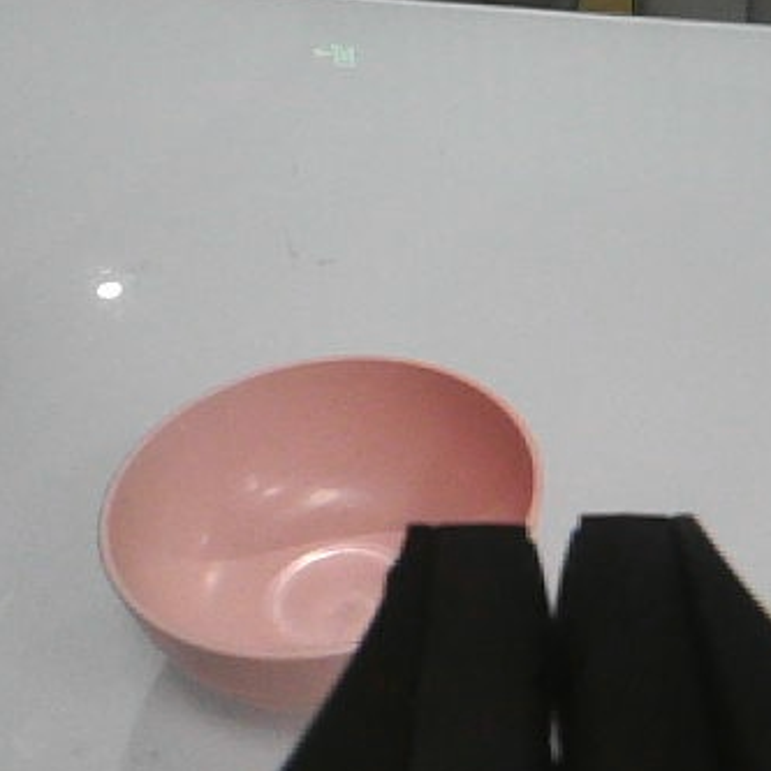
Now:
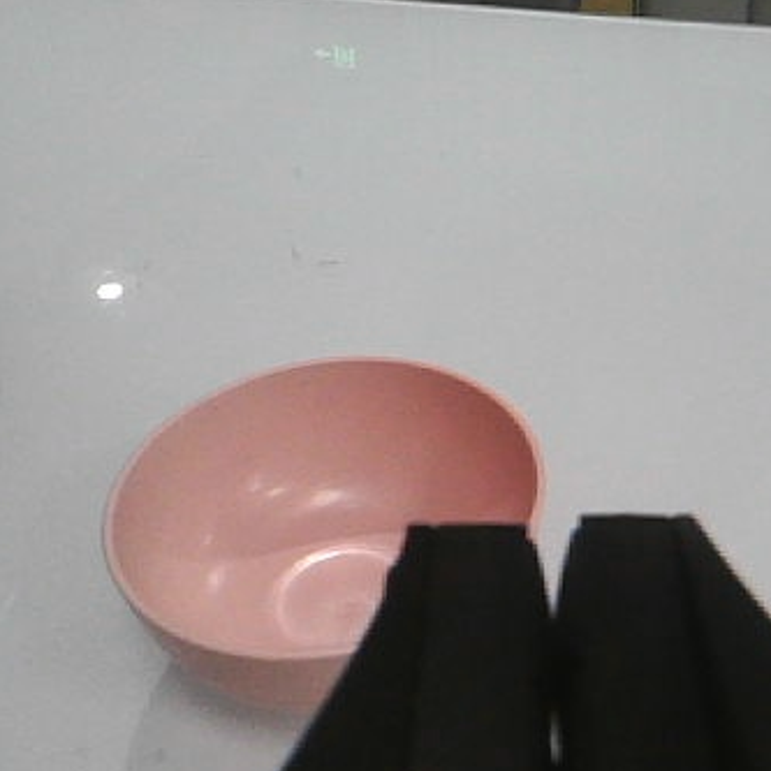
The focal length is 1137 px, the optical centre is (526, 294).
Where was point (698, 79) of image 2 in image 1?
[697, 78]
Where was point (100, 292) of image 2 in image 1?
[99, 292]
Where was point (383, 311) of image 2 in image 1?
[381, 310]
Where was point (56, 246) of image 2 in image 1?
[54, 245]
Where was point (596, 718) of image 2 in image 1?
on the gripper
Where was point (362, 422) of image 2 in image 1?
[359, 421]
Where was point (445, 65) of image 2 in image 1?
[444, 64]
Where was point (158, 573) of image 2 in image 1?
[155, 572]
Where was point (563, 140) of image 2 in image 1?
[562, 138]
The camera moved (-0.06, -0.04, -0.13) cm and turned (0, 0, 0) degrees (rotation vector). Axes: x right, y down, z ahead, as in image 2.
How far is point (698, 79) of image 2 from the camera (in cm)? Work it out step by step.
Match in image 1: (697, 78)
Lens distortion: small
Without the rotation = (697, 78) rotated by (0, 0, 0) degrees = (697, 78)
Parallax in x = 697 - 698 = -1 px, too small to triangulate
Estimated depth ≈ 76.6 cm
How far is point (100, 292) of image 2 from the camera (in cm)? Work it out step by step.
Match in image 1: (99, 292)
Lens distortion: small
Without the rotation = (99, 292) rotated by (0, 0, 0) degrees = (99, 292)
Parallax in x = 99 - 100 = -1 px, too small to triangulate
Estimated depth ≈ 55.2 cm
